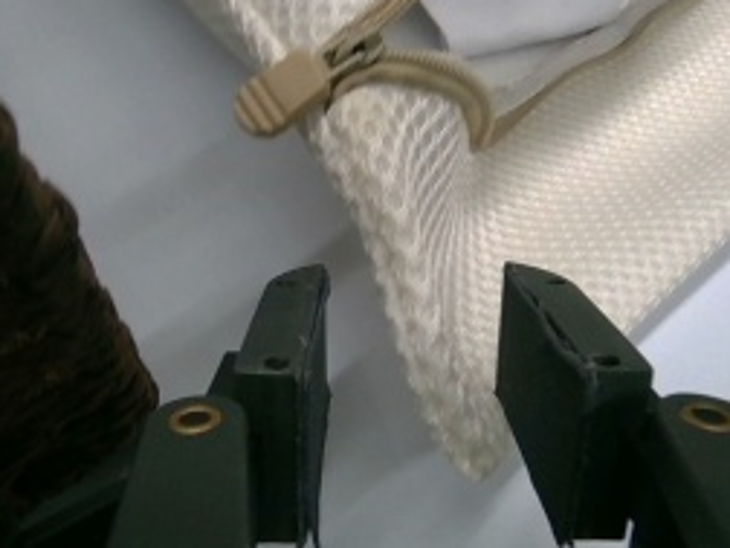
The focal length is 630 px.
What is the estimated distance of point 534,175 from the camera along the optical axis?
15.7 centimetres

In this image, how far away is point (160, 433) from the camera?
2.61 inches

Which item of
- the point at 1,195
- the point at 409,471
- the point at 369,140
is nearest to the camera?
the point at 1,195

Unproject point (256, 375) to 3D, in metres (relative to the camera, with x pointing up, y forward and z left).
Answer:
(-0.012, 0.073, 0.013)

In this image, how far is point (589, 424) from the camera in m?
0.07

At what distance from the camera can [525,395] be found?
0.286 feet

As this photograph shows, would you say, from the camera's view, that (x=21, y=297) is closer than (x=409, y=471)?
Yes

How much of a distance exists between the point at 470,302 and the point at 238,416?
63 mm

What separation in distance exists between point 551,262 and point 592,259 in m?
0.01

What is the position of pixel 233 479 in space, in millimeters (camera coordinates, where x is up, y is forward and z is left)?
(-20, 60, 13)

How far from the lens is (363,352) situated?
0.13 m

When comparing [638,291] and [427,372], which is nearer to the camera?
[427,372]

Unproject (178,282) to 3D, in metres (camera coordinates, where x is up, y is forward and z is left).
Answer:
(-0.002, 0.135, 0.040)

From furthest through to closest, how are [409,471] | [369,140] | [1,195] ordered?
[409,471] > [369,140] > [1,195]

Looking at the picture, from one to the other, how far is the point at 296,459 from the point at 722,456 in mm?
45

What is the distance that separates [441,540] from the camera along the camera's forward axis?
113mm

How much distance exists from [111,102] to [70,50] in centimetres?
2.2

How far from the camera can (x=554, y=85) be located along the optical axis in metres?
0.17

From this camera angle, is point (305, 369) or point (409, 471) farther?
point (409, 471)

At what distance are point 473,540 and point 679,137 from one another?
121 mm

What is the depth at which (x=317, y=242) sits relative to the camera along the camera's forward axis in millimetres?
146

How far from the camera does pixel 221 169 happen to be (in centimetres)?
15.3

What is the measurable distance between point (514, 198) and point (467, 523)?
0.244 ft
